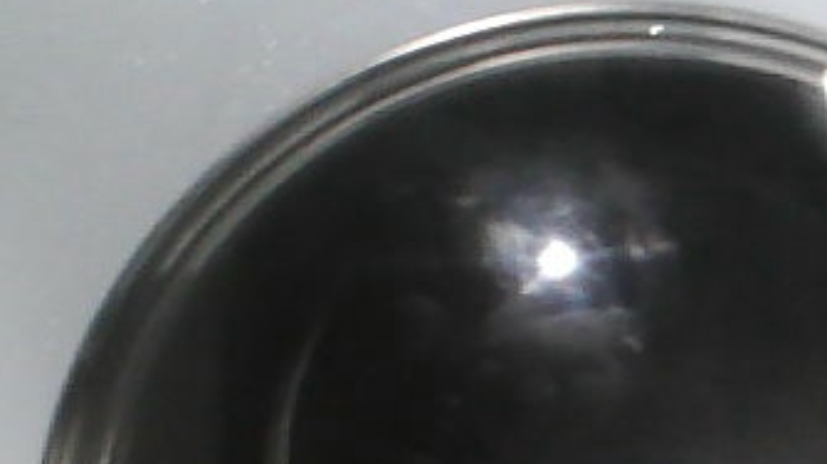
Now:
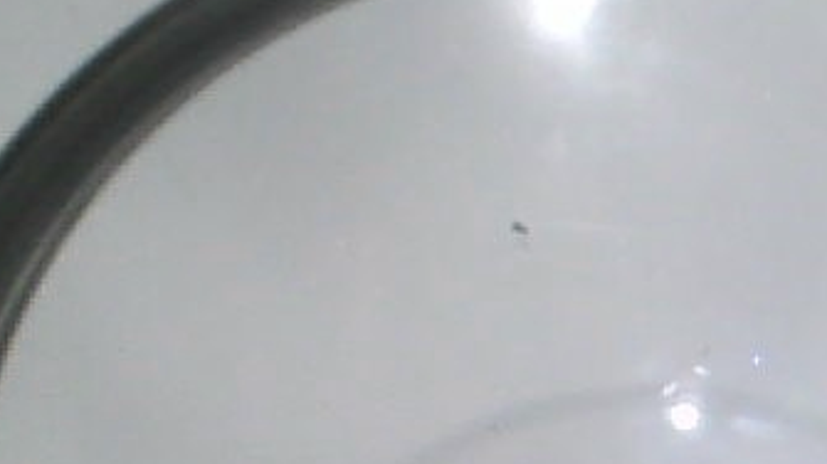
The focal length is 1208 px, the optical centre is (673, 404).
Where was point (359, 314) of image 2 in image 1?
out of view
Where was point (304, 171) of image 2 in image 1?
out of view
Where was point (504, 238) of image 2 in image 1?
out of view
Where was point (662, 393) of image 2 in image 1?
out of view
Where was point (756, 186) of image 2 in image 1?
out of view
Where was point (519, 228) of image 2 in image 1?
out of view
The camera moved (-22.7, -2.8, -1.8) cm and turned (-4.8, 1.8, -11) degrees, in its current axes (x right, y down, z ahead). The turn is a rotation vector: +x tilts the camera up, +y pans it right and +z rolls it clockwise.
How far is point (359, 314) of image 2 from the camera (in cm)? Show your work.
Same point in image 1: out of view, so can't triangulate
Depth by eye ≈ 25.8 cm
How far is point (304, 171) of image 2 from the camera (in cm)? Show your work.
Same point in image 1: out of view, so can't triangulate
Depth by eye ≈ 25.2 cm
